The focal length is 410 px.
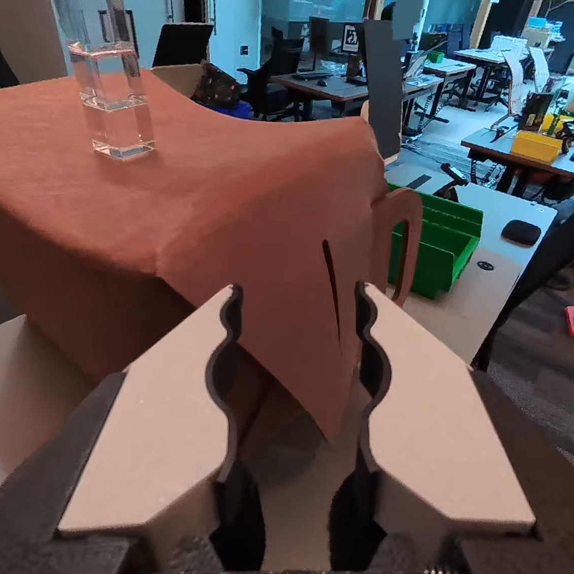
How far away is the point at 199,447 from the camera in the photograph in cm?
7.3

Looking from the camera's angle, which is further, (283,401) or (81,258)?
(283,401)

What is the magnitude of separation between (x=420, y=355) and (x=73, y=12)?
35.9 centimetres

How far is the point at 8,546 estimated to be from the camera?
0.058 meters

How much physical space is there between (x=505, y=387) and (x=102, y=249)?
7.132 ft

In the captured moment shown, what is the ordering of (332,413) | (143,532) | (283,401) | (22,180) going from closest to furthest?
(143,532) → (22,180) → (332,413) → (283,401)

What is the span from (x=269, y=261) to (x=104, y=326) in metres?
0.129

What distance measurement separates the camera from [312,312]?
0.309 metres

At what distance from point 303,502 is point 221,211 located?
0.308 meters

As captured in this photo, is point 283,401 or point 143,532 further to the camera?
point 283,401

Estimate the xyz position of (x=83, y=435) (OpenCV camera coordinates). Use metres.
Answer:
(-0.038, 0.029, 0.076)

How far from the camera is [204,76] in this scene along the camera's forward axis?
264.8 cm

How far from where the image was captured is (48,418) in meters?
0.460

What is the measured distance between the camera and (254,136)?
1.256 feet

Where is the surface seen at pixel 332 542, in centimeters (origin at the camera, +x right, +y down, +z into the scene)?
(4.4, 24.4, 36.2)

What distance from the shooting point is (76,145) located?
383 millimetres

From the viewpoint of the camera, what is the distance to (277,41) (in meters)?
4.040
